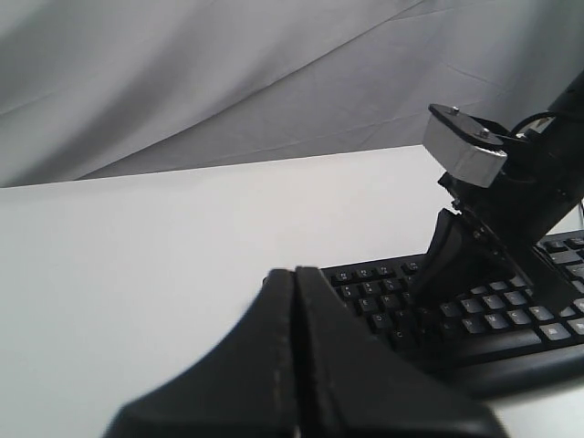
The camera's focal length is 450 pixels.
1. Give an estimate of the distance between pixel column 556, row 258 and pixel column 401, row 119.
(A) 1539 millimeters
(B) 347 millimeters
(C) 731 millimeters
(C)
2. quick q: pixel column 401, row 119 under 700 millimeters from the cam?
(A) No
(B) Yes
(A)
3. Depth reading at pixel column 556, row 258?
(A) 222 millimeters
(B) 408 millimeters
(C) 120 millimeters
(B)
